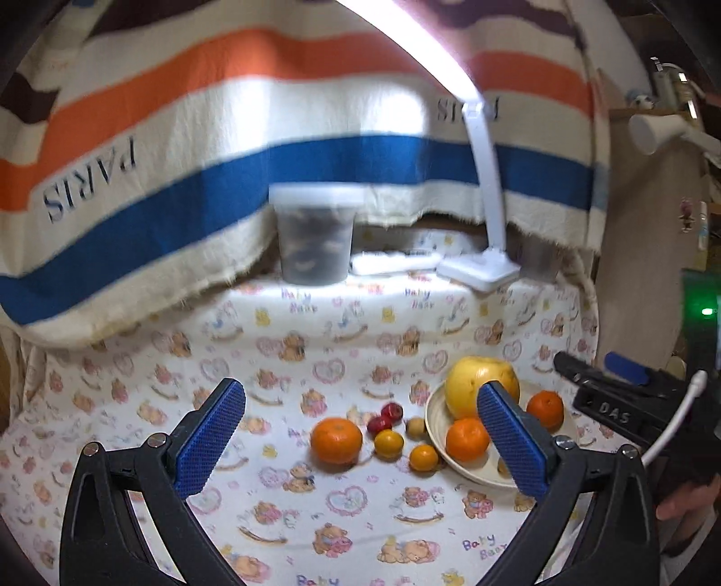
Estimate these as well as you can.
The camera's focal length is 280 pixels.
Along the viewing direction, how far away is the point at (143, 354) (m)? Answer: 0.249
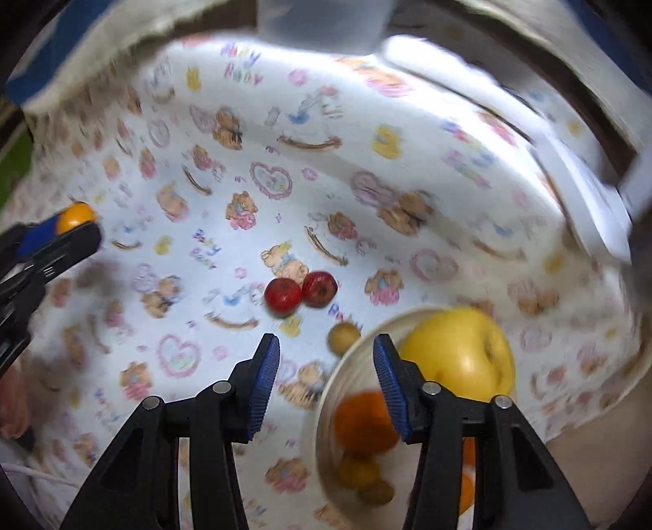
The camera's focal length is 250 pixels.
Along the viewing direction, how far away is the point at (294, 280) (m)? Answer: 0.180
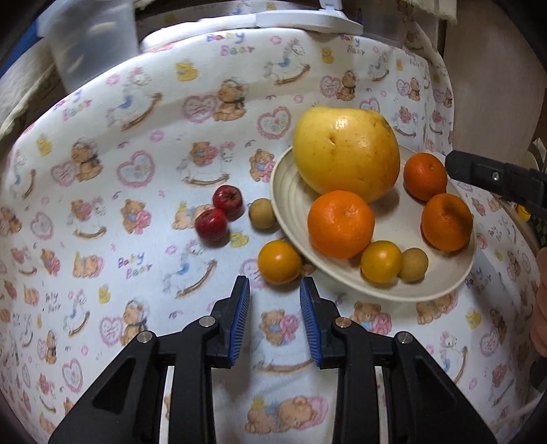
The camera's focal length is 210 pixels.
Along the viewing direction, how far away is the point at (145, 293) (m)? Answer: 0.135
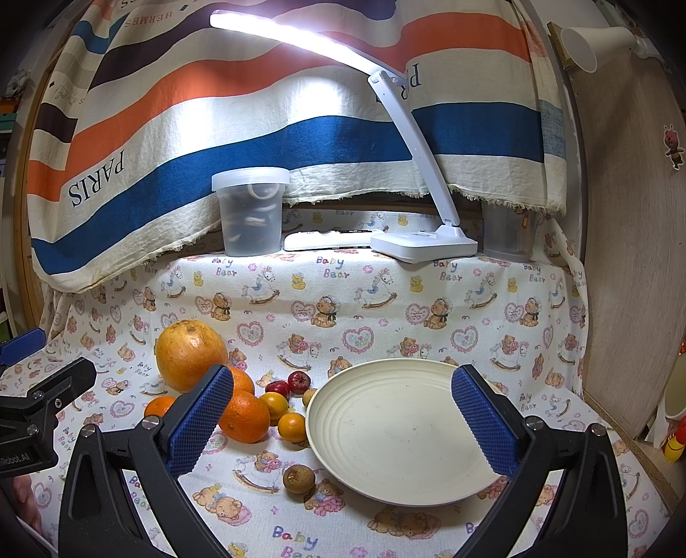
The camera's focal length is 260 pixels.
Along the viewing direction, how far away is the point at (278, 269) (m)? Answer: 0.292
